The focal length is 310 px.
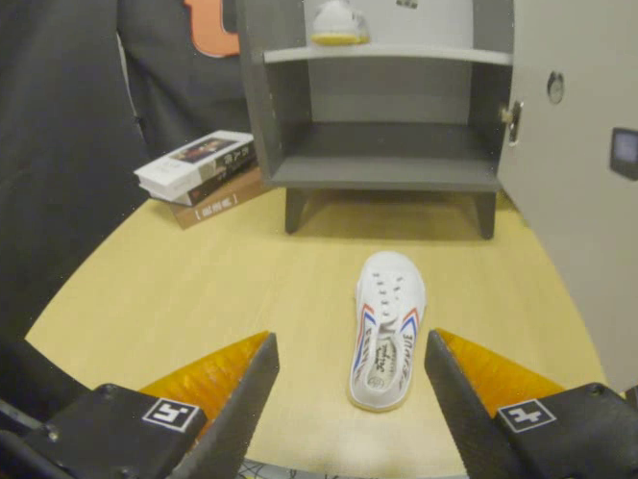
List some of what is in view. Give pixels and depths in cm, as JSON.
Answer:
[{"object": "wooden table", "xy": [185, 289], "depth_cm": 44.8}, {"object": "grey shoe cabinet", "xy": [277, 58], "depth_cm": 35.6}]

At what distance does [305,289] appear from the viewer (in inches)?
17.17

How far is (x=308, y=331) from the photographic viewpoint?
37.3cm

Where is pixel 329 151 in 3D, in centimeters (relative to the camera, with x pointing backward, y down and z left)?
(-52.5, -17.7, -1.6)

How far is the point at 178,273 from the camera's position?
0.48 metres

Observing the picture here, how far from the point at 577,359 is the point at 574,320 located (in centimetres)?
7.5

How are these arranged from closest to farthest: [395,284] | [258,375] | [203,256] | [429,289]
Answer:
[258,375] → [395,284] → [429,289] → [203,256]

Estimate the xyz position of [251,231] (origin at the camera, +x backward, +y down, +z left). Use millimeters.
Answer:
(-569, -16, 127)

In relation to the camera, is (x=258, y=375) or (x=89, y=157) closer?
(x=258, y=375)

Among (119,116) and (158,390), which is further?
(119,116)

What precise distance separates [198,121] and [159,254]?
0.54 m

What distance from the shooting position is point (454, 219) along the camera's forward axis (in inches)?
21.51

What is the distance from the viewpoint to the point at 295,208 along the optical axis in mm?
535

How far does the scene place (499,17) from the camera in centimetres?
30.0

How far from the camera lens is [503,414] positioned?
0.07 meters

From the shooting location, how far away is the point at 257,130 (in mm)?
419

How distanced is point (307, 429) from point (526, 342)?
0.931 ft

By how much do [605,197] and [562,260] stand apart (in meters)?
0.10
